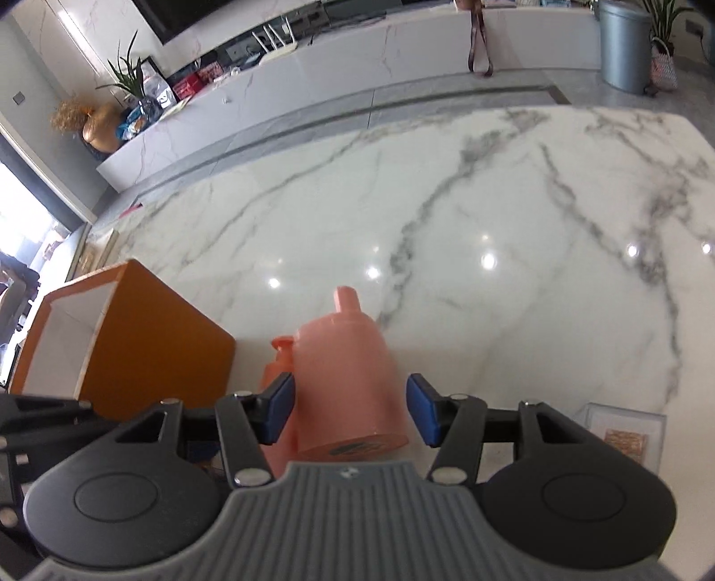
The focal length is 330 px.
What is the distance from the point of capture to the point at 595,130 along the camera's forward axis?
9.71 inches

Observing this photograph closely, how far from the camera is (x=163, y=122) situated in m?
1.501

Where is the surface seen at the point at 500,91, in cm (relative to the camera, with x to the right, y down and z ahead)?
(56.3, -79.2, 100.6)

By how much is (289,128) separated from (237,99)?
370mm

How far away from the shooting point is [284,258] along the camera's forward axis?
0.956 ft

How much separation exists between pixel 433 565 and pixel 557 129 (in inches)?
14.53

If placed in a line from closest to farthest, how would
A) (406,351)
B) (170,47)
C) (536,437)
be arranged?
(536,437) < (406,351) < (170,47)

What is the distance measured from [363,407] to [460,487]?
7.7 cm

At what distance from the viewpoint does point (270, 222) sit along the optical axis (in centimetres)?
32.8

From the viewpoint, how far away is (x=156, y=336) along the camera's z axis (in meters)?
0.183

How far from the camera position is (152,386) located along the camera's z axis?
0.571 ft

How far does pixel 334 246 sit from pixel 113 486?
24.9 cm

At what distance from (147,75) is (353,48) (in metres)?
1.280

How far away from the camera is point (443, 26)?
3.245 ft

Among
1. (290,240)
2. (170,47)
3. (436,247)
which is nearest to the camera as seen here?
(436,247)

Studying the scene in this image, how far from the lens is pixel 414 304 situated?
0.732 ft

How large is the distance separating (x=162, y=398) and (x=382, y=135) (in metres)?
0.334

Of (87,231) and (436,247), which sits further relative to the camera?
(87,231)

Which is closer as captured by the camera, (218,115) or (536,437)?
(536,437)

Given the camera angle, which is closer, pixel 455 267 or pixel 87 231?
pixel 455 267

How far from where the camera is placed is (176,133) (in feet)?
5.169

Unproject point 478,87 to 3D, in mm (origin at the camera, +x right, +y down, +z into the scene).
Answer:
(500, -841, 1064)

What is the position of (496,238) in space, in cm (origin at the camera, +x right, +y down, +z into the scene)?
(10.5, -4.5, 22.6)
